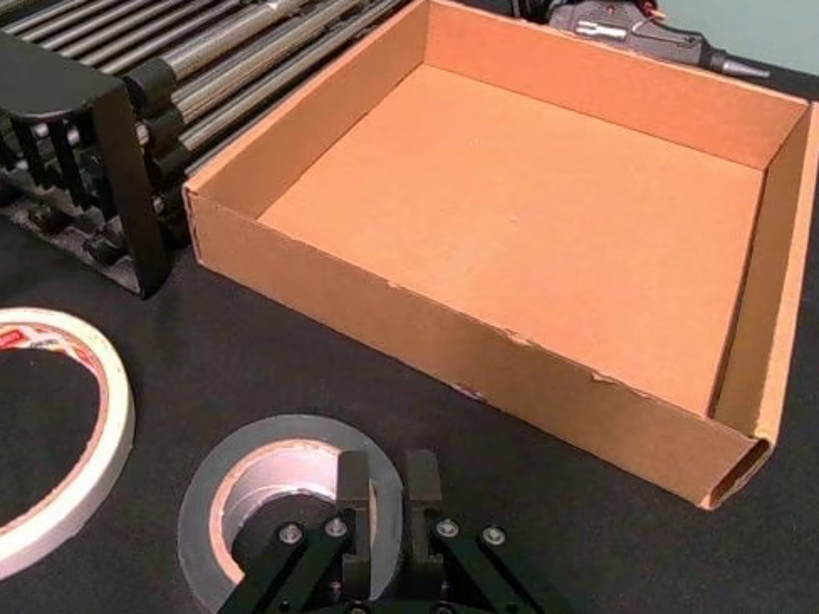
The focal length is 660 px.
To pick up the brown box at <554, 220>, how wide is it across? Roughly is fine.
20cm.
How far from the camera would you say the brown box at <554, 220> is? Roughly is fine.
29cm.
